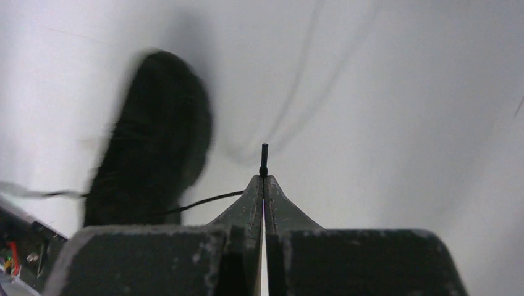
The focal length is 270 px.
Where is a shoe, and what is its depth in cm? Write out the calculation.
Location: (153, 161)
Endpoints: (112, 133), (202, 169)
Span in the image = √((202 − 112)² + (169 − 133)²) = 97 px
Real span ≈ 10.4 cm
Distance = focal length × real span ÷ span in the image = 270 × 10.4 ÷ 97 = 28.9 cm
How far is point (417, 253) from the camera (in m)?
0.032
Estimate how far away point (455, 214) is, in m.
0.260
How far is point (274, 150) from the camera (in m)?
0.306
